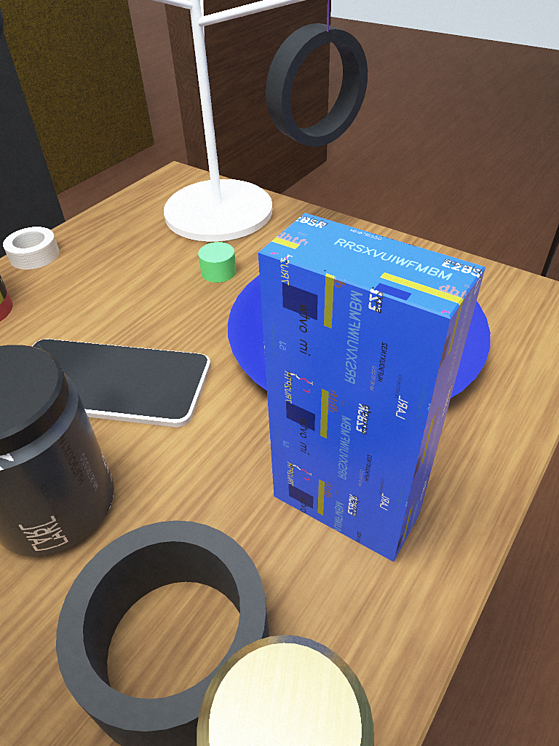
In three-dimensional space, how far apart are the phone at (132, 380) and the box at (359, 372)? Somewhere around 24.5 cm.
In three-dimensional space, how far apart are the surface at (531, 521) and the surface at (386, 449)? Somewhere around 122.4 cm.
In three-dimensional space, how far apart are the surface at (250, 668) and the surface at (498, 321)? Somewhere around 40.1 cm.
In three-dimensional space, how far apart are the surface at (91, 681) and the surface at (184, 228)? Somewhere around 44.9 cm.
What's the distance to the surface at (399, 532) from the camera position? About 32.1 cm from the camera.
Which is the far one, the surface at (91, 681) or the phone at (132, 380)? The more distant is the phone at (132, 380).
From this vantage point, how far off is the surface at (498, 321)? That's 49.9 cm.
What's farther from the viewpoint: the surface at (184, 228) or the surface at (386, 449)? Looks like the surface at (184, 228).
